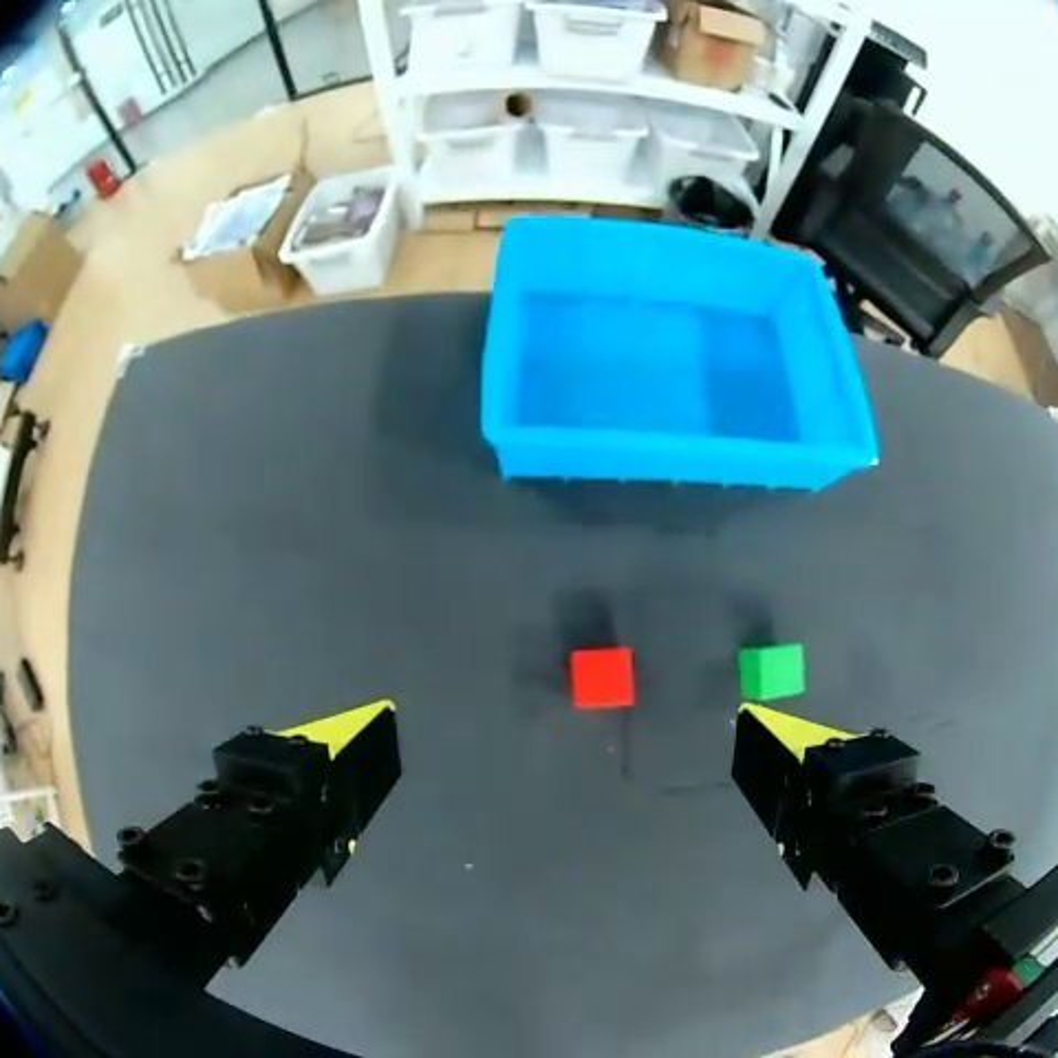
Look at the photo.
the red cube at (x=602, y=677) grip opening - 3 centimetres
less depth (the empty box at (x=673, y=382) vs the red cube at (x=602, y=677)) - The red cube
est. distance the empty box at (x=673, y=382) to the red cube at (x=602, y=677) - 20 centimetres
